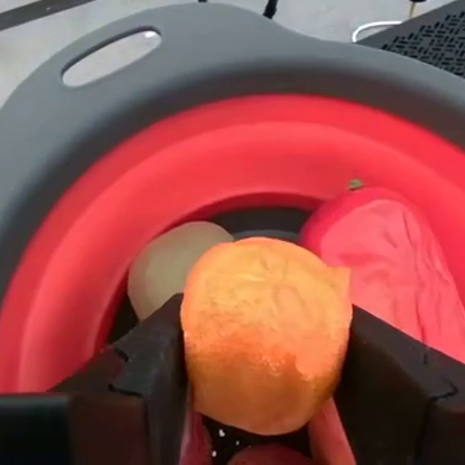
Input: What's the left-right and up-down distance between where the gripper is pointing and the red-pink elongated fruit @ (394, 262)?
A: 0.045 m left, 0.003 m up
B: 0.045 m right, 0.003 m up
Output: B
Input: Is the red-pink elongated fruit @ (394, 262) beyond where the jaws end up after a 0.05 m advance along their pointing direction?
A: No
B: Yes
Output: A
